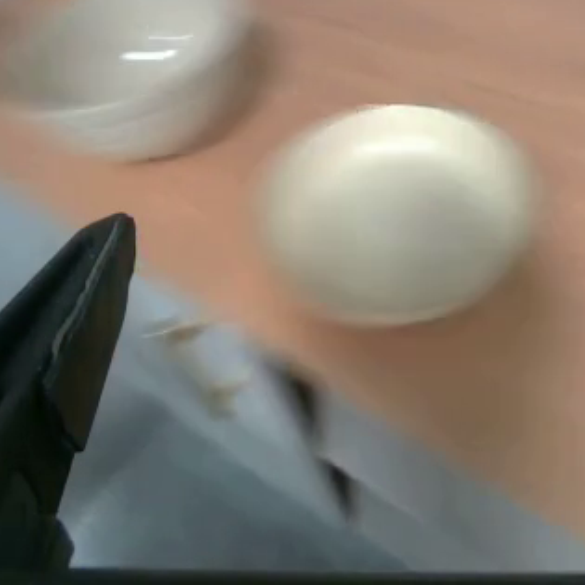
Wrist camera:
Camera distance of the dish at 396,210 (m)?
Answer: 0.307 m
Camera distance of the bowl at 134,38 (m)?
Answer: 0.421 m
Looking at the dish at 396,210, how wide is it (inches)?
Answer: 5.4 in
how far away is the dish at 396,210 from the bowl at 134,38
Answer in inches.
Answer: 9.4 in
